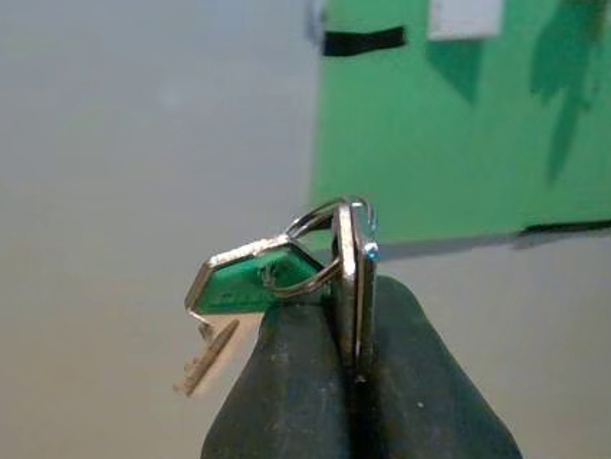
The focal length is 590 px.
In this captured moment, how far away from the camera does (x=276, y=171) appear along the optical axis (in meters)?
0.42

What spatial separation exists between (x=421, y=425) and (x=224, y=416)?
2.2cm

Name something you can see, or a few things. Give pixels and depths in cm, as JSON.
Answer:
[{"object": "small key", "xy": [283, 276], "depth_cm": 9.4}]

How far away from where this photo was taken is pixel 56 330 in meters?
0.46

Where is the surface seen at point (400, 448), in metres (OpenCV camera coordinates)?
(0.010, 0.023, 0.060)

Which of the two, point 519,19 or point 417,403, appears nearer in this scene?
point 417,403

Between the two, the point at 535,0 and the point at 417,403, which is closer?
the point at 417,403

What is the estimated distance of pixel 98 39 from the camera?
0.35m

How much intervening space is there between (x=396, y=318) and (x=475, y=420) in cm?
1.8

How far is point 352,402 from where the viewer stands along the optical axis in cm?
7.2

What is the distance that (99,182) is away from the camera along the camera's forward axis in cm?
40.1

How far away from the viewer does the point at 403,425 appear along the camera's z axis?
6.2 cm

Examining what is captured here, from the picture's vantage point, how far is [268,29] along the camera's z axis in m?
0.37

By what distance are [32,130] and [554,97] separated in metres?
0.37

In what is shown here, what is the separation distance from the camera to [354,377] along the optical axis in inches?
2.82

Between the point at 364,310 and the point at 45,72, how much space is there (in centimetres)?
34.1

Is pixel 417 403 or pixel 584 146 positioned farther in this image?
pixel 584 146

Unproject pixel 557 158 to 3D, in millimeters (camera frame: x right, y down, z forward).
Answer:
(203, -57, 479)
